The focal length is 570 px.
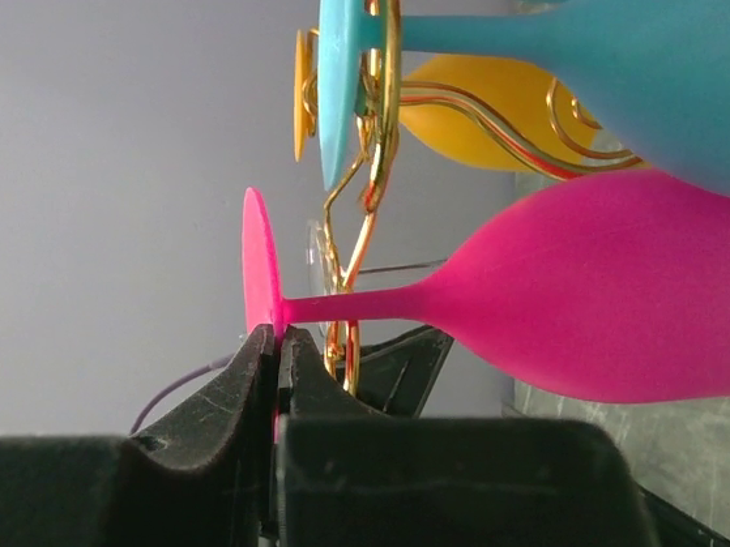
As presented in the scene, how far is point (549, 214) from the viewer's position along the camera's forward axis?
178 mm

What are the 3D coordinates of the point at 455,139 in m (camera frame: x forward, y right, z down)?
(0.353, 0.054, -0.082)

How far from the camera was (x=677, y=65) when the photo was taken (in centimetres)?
13.5

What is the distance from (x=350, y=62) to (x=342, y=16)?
0.013 m

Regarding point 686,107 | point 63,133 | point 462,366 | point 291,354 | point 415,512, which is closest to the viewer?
point 415,512

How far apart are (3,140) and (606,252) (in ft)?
2.608

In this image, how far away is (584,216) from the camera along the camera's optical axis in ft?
0.574

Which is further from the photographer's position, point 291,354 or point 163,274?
point 163,274

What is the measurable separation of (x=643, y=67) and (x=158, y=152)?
71.4 centimetres

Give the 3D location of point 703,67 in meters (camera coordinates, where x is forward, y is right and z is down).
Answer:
(0.133, 0.075, -0.046)

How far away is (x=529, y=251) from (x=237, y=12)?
0.724m

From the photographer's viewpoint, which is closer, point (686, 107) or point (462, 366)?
point (686, 107)

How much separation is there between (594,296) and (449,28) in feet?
0.279

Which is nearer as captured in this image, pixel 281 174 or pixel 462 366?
pixel 281 174

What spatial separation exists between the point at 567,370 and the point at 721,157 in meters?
0.068

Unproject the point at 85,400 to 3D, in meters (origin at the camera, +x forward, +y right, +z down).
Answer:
(0.746, -0.387, 0.175)

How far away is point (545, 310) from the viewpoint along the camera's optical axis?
169mm

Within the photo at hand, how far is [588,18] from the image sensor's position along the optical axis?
139 millimetres

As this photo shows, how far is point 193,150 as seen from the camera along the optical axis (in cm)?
75.9

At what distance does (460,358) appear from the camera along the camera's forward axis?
849 millimetres

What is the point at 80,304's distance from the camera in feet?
2.426

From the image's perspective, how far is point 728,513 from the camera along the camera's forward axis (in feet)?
1.552

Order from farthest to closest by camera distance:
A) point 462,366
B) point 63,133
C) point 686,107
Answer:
point 462,366
point 63,133
point 686,107
